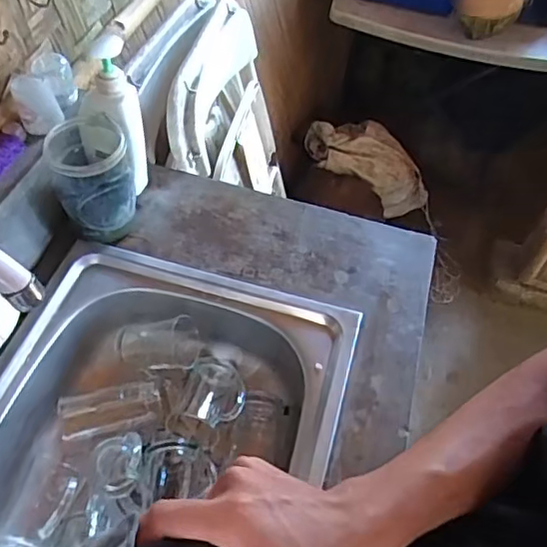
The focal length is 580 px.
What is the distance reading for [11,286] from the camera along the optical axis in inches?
15.72

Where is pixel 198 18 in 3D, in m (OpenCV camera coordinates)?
(-0.142, -0.481, 1.042)

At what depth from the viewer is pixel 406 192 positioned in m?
1.872

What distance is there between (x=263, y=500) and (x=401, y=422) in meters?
0.360

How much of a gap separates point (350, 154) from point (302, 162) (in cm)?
15.7

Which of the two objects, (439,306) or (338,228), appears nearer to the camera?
(338,228)

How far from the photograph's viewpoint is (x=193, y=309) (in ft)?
2.593

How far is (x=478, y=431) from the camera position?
1.385ft

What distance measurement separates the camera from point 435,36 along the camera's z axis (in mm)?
1594

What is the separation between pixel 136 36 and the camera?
39.18 inches

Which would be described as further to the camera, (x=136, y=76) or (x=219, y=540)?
(x=136, y=76)

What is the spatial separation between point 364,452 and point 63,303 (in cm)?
41.6

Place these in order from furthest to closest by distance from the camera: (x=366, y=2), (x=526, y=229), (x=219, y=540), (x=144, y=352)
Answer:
1. (x=526, y=229)
2. (x=366, y=2)
3. (x=144, y=352)
4. (x=219, y=540)

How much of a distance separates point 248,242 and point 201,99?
504 millimetres

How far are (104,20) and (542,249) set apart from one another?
1.308 m

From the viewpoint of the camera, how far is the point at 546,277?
1.721 meters

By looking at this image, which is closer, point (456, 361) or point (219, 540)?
point (219, 540)

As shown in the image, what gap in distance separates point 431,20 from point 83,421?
4.981ft

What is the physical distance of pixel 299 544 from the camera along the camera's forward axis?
354mm

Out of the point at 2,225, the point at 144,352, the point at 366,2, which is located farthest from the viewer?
the point at 366,2

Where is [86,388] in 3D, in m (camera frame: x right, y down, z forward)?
(-0.251, 0.152, 0.805)

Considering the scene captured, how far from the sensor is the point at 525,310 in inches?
69.79

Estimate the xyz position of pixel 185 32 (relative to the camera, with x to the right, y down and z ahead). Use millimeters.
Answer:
(-162, -442, 1018)
